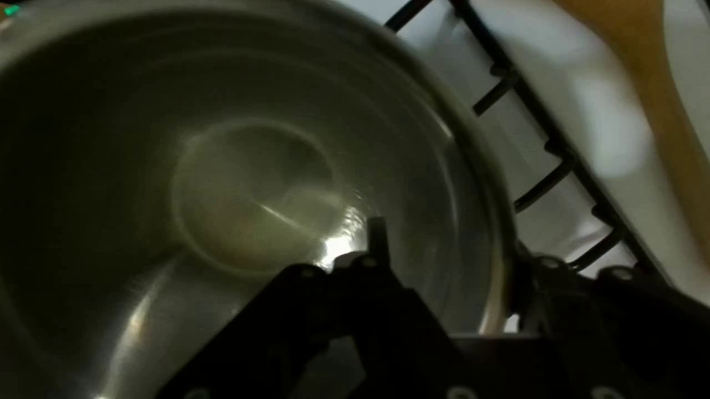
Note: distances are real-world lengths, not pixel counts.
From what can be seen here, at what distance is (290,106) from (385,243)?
7.8cm

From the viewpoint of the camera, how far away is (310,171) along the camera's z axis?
0.197 m

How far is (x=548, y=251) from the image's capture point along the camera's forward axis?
0.937 feet

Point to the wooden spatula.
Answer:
(635,50)

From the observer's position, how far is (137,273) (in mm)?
189

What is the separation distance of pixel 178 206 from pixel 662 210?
29.2cm

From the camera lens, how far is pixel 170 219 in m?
0.197

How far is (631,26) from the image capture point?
0.686 ft

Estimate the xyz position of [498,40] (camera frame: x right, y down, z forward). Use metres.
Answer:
(0.076, -0.087, 0.220)

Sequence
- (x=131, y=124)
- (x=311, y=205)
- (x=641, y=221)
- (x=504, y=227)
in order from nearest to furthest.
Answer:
(x=504, y=227) < (x=131, y=124) < (x=311, y=205) < (x=641, y=221)

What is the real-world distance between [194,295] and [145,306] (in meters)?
0.021

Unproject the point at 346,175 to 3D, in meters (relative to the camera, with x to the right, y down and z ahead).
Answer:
(-0.005, -0.012, 0.194)

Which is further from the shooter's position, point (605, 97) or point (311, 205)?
point (605, 97)

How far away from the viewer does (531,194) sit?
225 mm

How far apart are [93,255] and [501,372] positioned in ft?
0.569

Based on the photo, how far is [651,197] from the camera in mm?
260

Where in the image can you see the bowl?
(261, 183)

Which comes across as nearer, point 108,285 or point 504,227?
point 504,227

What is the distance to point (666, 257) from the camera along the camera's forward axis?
0.276 metres
